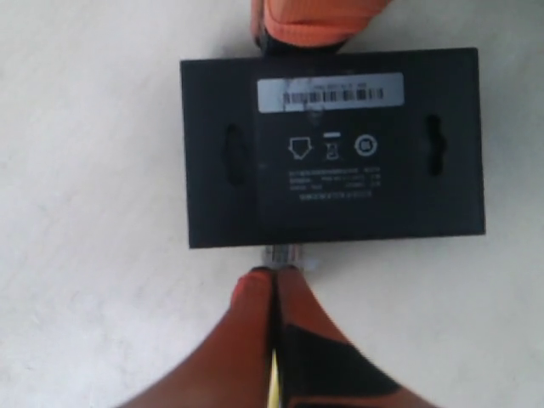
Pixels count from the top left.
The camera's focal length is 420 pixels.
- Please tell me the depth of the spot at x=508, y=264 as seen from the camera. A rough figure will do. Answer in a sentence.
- From the viewpoint of this photo, the spot at x=508, y=264 is 0.14 m away.
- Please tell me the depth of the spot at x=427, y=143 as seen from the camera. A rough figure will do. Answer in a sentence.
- From the viewpoint of this photo, the spot at x=427, y=143 is 0.10 m away.
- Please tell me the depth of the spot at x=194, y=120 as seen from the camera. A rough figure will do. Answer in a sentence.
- From the viewpoint of this photo, the spot at x=194, y=120 is 0.10 m away.
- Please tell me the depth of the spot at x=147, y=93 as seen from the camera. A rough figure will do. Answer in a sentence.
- From the viewpoint of this photo, the spot at x=147, y=93 is 0.13 m away.
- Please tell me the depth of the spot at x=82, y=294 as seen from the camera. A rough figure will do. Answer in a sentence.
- From the viewpoint of this photo, the spot at x=82, y=294 is 0.13 m away.
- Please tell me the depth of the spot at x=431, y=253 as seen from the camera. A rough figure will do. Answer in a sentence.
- From the viewpoint of this photo, the spot at x=431, y=253 is 0.14 m away.
